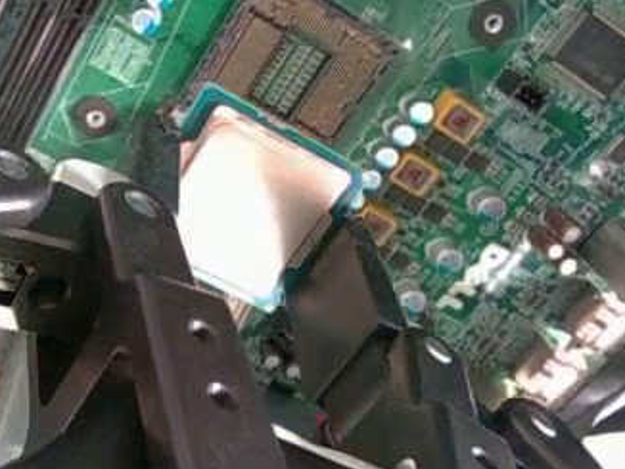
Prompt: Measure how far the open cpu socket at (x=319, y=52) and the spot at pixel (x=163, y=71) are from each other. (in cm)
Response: I'd say 4.1 centimeters.

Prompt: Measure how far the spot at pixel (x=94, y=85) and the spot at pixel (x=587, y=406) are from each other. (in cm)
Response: I'd say 15.0 centimeters.

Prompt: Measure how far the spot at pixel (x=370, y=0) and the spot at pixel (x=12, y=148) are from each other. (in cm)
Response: I'd say 11.9 centimeters.

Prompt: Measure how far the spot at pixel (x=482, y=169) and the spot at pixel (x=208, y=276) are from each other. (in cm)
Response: I'd say 10.1 centimeters.

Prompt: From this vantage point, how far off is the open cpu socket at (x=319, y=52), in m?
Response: It's 0.200 meters away.

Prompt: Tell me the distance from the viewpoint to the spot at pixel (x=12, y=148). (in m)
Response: About 0.103 meters from the camera.

